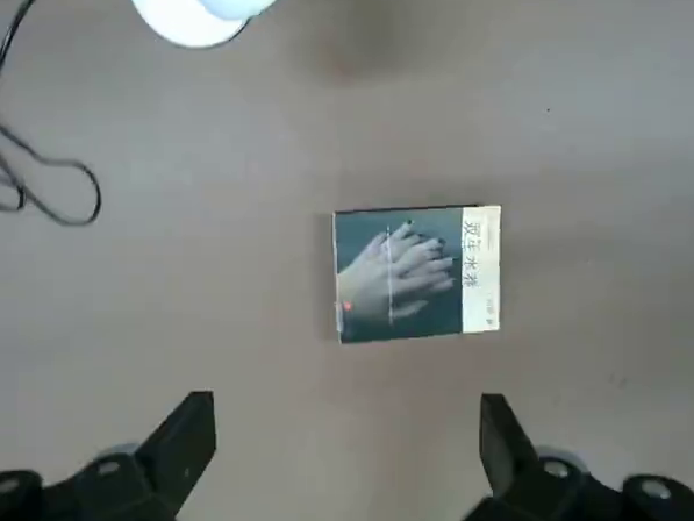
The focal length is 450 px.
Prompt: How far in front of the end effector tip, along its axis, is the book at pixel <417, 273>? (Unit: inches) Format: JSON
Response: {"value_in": 16.1}

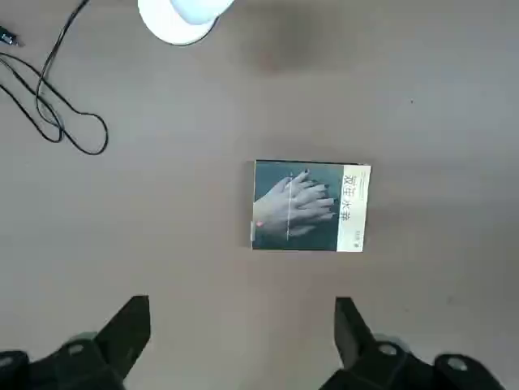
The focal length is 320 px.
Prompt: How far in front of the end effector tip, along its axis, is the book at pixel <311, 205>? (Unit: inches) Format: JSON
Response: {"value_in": 16.7}

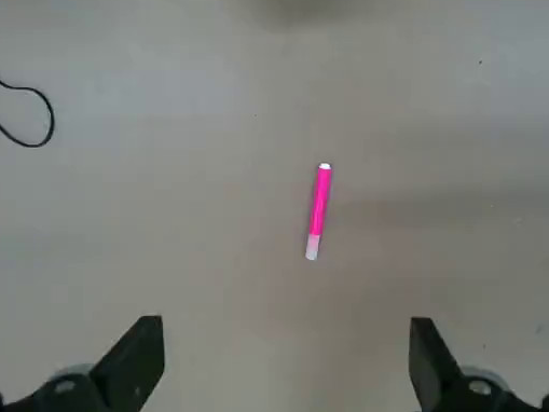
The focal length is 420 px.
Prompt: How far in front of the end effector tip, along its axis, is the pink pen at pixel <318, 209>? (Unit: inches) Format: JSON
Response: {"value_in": 15.9}

